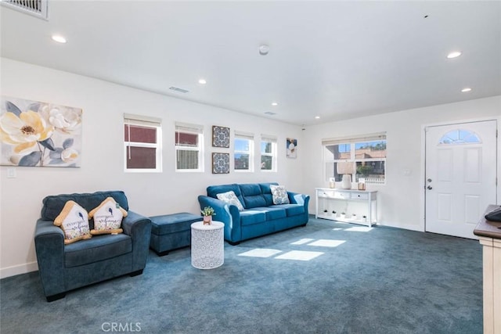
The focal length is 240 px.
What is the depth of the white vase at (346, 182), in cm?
570.3
